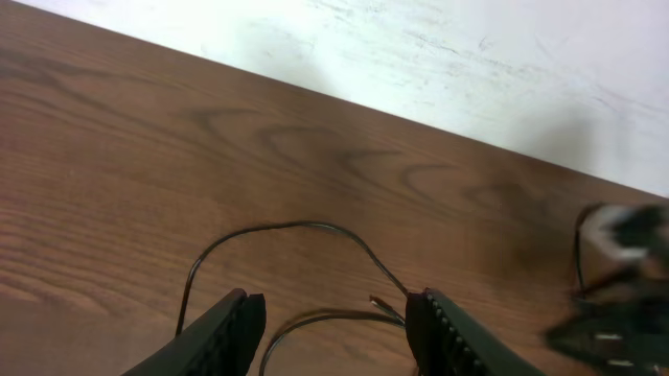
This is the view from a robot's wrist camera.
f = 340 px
Input: Which is closer: the point at (579,122), the point at (168,289)?
Output: The point at (168,289).
Input: camera to the point at (349,67) distance pls
Report lengths in inches.
Output: 18.4 inches.
Input: The point at (55,299) to the point at (168,289), how far (inches)?
Output: 3.9 inches.
